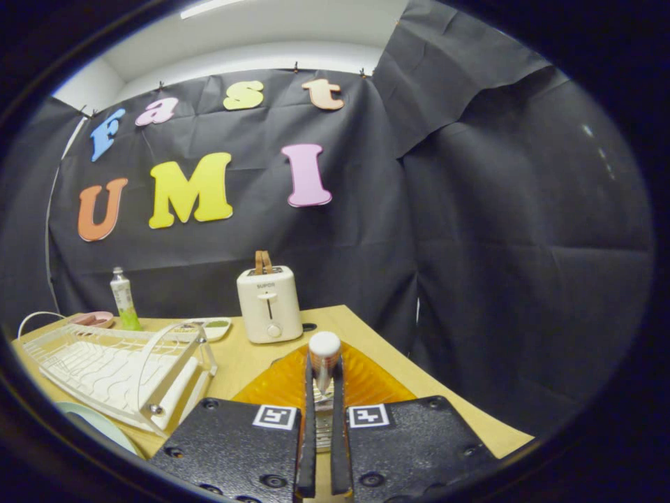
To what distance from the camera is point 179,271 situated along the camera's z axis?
2.155 ft

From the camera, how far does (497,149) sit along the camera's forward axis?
405 mm

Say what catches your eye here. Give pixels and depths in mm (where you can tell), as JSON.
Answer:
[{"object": "toaster", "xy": [269, 304], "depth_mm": 421}, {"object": "wooden bench", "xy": [241, 360], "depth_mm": 345}, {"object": "white dish rack", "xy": [115, 366]}, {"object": "spoon", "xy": [324, 356]}, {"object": "orange basket", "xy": [360, 383], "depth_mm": 85}]

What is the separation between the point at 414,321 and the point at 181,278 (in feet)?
3.136

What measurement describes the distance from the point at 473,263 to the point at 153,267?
107.3cm

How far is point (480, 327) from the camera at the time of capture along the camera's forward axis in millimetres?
530

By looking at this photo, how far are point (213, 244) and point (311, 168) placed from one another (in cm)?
49.3

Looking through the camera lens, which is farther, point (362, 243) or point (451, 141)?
point (362, 243)

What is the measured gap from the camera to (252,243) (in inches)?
29.63

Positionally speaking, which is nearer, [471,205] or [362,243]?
[471,205]

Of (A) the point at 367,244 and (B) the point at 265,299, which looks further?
(A) the point at 367,244

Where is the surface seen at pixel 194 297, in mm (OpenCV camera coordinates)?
(-496, 184, 669)

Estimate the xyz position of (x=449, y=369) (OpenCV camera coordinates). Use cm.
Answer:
(43.1, 49.0, 63.7)

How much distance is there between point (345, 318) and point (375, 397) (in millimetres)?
504

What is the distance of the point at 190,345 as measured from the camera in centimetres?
24.6

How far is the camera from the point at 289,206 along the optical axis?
801 millimetres

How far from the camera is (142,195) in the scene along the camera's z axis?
60.7 cm

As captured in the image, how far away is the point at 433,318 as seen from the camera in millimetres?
778
